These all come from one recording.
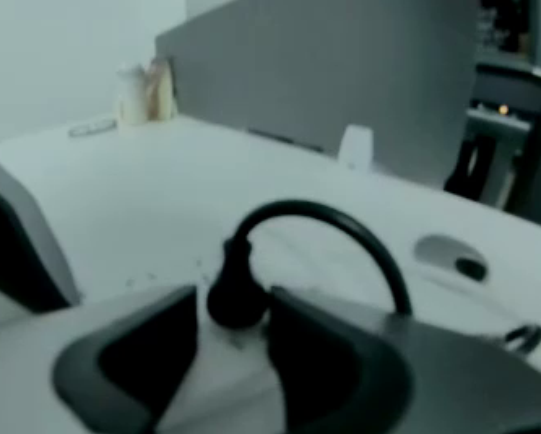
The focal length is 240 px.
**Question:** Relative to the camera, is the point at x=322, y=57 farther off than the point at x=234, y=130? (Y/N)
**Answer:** N.

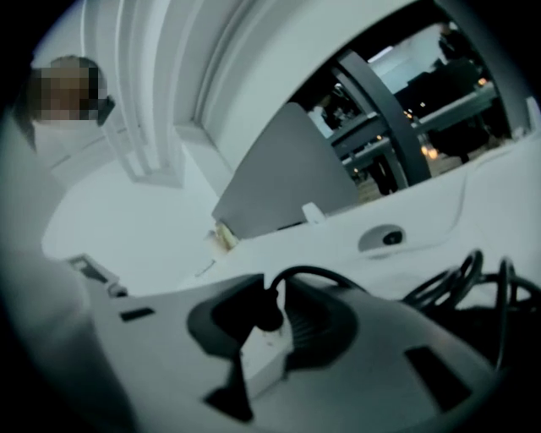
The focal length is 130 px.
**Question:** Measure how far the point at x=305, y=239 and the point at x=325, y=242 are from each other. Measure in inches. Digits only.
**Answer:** 2.6

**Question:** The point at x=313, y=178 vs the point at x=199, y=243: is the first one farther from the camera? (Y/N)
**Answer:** N.

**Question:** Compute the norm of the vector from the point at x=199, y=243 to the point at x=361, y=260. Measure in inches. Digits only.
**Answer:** 60.4

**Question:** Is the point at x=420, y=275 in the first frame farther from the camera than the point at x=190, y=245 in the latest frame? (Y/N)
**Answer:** N.

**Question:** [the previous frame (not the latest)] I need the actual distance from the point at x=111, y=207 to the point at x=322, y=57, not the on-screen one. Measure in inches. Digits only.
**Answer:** 12.7

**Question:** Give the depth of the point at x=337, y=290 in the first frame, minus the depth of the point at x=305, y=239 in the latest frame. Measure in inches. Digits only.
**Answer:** -4.6

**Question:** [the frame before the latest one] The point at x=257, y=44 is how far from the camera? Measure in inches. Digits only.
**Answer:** 13.3

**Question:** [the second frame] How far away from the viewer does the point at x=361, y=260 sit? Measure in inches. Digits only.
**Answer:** 5.5

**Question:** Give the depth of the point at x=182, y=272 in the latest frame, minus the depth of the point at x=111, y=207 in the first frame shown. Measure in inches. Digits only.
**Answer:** 34.8

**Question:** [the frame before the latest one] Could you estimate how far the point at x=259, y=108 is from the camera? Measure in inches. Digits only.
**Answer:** 16.1

